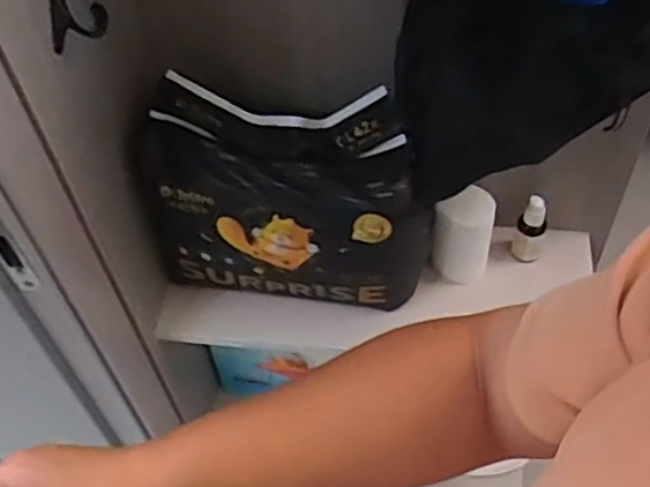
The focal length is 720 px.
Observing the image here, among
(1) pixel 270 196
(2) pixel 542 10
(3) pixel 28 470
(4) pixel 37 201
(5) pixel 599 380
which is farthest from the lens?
(1) pixel 270 196

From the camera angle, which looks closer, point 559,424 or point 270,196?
point 559,424

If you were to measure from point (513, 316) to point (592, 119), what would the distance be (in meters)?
0.266

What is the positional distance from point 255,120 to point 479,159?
25.5 centimetres

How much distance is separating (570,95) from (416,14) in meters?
0.164

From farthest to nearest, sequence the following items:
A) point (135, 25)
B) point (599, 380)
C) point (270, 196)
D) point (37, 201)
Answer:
point (135, 25) > point (270, 196) > point (37, 201) > point (599, 380)

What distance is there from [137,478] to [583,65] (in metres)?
0.446

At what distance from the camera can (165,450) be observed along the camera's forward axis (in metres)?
0.427

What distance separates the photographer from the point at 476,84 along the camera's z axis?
667 mm

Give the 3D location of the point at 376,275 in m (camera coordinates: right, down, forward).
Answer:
(0.059, 0.036, 0.820)

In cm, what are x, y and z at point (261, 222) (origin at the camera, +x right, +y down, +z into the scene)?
(-6.9, -2.3, 78.1)

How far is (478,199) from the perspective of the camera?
81.6cm

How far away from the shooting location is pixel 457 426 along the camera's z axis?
1.402 ft

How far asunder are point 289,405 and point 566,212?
1.949 ft

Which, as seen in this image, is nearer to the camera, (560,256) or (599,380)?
(599,380)

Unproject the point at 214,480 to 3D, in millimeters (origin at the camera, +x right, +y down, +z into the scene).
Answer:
(-65, 139, 426)

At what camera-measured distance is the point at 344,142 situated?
2.571ft

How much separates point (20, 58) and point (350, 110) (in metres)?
0.332

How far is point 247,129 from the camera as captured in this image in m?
0.786

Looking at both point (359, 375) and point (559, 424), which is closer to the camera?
point (559, 424)

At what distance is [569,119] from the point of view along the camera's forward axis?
0.618 metres

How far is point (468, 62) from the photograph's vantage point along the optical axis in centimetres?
66.8

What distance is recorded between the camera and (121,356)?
842mm
